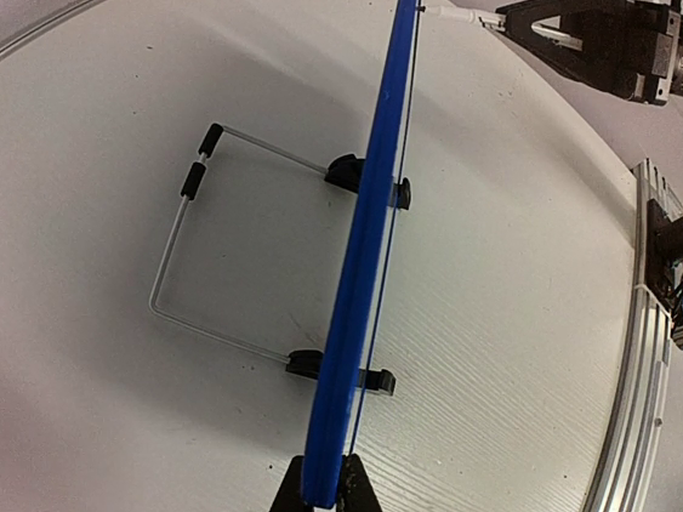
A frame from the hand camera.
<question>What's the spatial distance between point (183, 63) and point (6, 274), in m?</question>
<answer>0.238 metres</answer>
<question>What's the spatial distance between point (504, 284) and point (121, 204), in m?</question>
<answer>0.331 metres</answer>
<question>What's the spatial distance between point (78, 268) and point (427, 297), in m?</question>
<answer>0.263 metres</answer>
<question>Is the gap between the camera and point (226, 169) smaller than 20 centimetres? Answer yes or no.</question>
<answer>No</answer>
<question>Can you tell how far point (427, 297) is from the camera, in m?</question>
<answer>0.329 metres</answer>
